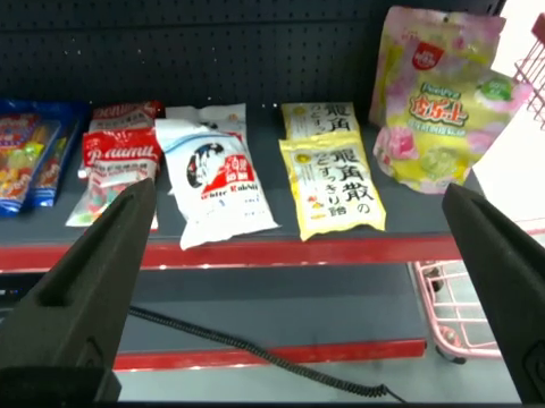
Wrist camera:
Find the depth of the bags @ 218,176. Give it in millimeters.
508 mm
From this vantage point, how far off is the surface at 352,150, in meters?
0.575 m
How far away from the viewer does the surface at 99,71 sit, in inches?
23.7 in
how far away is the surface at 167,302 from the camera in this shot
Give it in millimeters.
823 mm
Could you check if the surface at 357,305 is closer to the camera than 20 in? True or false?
false
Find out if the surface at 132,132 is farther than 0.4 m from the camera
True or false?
true
